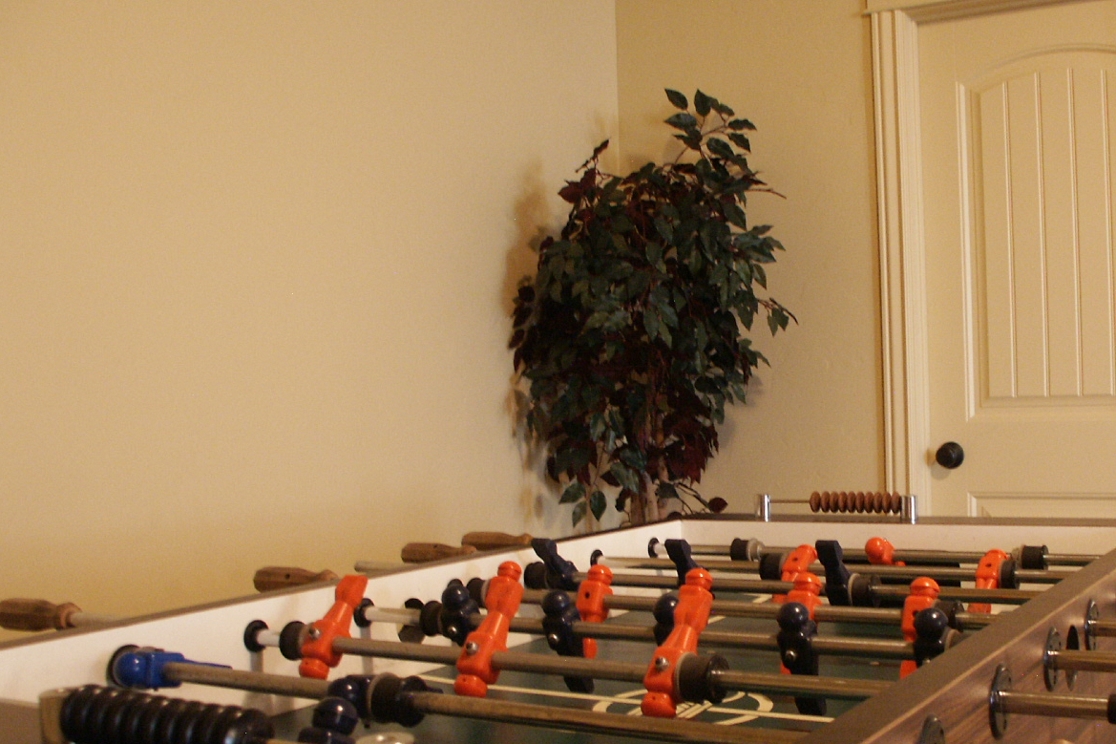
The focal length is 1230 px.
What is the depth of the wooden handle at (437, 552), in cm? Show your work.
Endpoints: (400, 552), (473, 552)
Physical size ≈ 11.5 cm
Size in the image = 473 - 400 = 73 px
Depth = focal length · physical size / size in the image = 1230 · 11.5 / 73 = 193.8 cm
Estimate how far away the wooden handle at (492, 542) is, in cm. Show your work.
Endpoints: (461, 540), (531, 540)
Physical size ≈ 11.6 cm
Size in the image = 531 - 461 = 70 px
Depth = focal length · physical size / size in the image = 1230 · 11.6 / 70 = 203.8 cm
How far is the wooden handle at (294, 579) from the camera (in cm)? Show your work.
Endpoints: (253, 582), (332, 570)
Physical size ≈ 10.7 cm
Size in the image = √((332 - 253)² + (582 - 570)²) = 80 px
Depth = focal length · physical size / size in the image = 1230 · 10.7 / 80 = 164.5 cm
